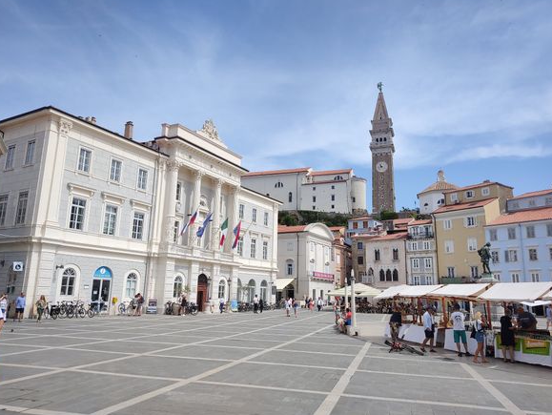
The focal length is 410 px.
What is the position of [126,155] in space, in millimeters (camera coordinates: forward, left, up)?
(32102, 11826, 4140)

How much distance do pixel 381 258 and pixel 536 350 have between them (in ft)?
159

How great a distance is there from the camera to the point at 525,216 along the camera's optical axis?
155 feet

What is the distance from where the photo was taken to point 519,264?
45766 mm

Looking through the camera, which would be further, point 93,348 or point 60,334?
point 60,334

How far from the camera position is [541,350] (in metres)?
12.9

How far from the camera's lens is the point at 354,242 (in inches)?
2673

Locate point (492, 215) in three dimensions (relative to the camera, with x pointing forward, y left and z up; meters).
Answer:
(51.60, -27.44, -0.97)

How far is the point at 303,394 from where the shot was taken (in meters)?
8.11

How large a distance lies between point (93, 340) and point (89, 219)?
1518cm

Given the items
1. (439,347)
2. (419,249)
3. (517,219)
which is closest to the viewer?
(439,347)

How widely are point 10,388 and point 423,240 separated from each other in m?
55.4

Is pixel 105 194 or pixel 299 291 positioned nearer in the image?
pixel 105 194

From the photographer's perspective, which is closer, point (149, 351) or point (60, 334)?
point (149, 351)

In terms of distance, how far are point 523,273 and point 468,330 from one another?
117 ft

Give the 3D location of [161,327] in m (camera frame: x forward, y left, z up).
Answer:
(21.91, 6.16, -6.47)

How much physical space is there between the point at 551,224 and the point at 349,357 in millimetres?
41333

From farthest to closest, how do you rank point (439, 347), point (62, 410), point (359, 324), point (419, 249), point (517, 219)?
point (419, 249) > point (517, 219) > point (359, 324) > point (439, 347) > point (62, 410)

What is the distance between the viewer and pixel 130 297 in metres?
31.6

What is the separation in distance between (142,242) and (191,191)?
7303 mm

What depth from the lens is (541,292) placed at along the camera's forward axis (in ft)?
44.0

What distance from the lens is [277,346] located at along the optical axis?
15.5m

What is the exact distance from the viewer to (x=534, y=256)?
1764 inches
